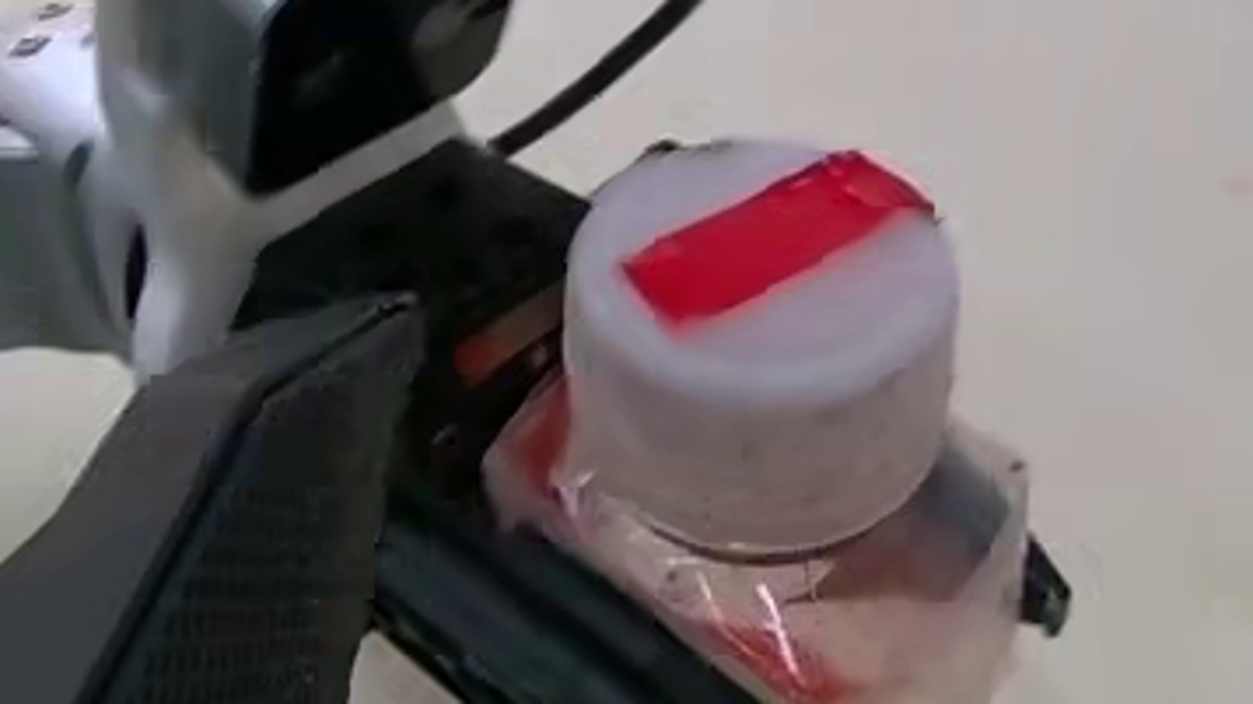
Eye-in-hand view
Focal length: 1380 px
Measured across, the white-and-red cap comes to 0.036 meters.
